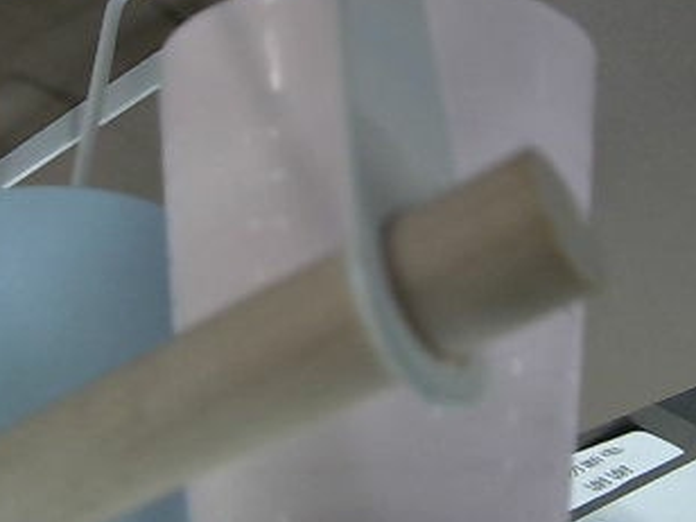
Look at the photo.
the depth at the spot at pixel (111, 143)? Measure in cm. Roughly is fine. 30
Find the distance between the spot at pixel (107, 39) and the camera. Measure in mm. 244
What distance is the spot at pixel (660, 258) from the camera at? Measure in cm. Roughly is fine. 37
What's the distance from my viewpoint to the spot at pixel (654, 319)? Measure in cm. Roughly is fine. 40
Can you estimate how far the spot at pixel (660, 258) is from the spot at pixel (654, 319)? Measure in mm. 37
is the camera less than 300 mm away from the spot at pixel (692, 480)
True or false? false
